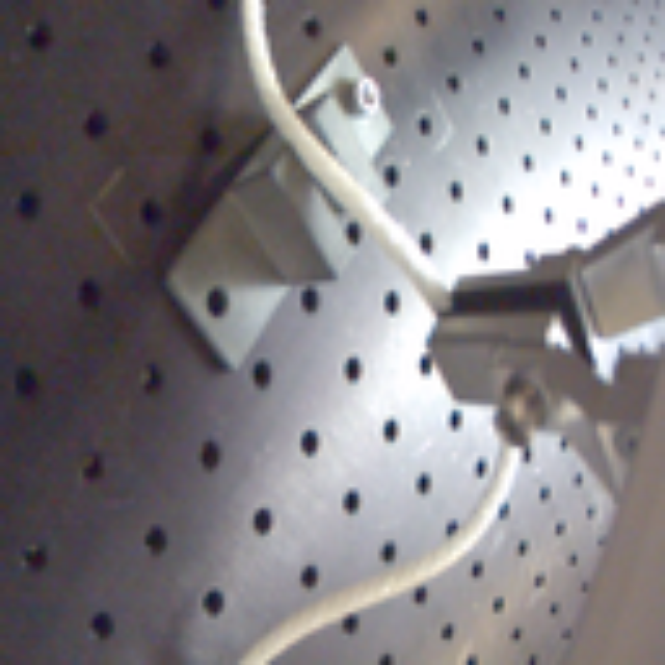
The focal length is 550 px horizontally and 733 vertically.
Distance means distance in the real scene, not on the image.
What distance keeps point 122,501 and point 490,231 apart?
0.169 meters

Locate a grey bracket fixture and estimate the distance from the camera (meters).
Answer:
[262,210], 0.149 meters

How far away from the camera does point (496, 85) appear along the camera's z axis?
9.14 inches

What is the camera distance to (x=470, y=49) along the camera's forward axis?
0.729ft

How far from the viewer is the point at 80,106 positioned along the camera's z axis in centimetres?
13.2

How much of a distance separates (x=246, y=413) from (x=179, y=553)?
0.125 feet

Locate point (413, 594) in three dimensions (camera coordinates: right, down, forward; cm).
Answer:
(3.0, 7.8, 20.8)

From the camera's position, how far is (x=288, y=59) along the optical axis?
0.557 ft

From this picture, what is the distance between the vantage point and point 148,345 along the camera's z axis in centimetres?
14.6

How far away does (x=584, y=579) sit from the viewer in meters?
0.291

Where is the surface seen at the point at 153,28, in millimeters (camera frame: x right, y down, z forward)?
(-53, -67, 143)

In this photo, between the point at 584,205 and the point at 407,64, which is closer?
the point at 407,64

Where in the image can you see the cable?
(324, 168)

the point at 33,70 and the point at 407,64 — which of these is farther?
the point at 407,64

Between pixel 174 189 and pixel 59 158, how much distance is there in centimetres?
3.4

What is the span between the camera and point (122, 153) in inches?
5.50

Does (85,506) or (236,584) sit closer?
(85,506)

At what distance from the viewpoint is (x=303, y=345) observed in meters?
0.176

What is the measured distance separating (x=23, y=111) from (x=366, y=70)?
11.7cm
